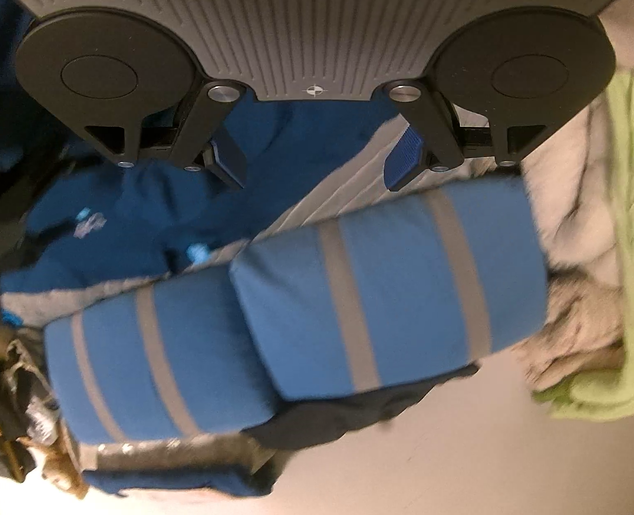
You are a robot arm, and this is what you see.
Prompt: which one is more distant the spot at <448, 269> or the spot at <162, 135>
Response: spot at <448, 269>

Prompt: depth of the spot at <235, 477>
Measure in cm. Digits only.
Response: 48

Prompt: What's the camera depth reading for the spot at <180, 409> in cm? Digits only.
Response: 48

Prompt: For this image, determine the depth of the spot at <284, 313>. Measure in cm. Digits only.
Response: 49

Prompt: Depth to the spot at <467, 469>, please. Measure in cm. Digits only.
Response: 61

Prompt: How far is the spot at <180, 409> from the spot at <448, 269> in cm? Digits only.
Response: 53

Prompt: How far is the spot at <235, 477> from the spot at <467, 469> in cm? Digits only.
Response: 61

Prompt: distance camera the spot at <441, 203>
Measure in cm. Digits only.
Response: 47

